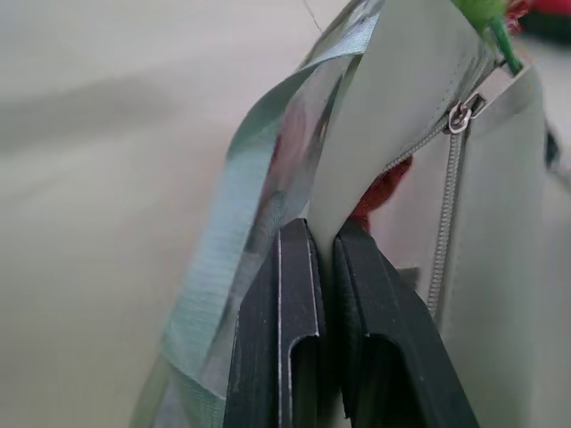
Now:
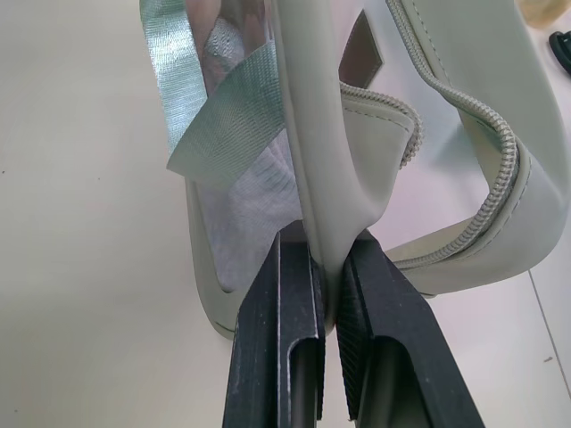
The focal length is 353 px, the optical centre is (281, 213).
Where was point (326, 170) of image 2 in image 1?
moved
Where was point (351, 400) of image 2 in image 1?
on the gripper
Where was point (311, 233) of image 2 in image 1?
moved
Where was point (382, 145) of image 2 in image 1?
moved
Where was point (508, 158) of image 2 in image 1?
moved
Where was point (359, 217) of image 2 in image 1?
moved
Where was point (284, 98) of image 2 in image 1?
moved
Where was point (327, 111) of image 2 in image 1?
moved
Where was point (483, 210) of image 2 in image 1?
moved
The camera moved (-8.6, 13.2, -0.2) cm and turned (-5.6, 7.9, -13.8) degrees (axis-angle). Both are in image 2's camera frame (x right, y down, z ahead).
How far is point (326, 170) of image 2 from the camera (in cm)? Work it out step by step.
Match in image 1: it moved, so can't triangulate
Depth by eye ≈ 6.9 cm
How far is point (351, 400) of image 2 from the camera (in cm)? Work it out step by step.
Match in image 1: it moves with the camera, so can't triangulate
Depth by eye ≈ 6.7 cm
